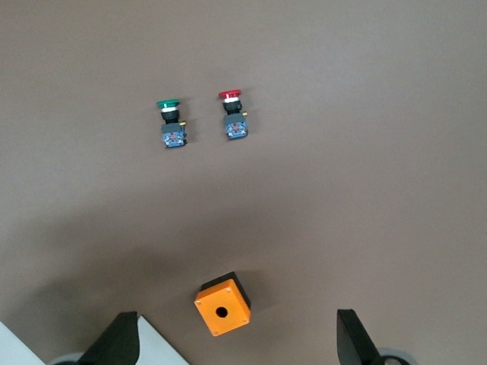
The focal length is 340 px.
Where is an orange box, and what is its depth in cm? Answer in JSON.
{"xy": [222, 304], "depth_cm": 59.0}
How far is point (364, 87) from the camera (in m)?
0.562
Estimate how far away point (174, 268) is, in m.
0.651
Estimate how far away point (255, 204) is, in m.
0.617
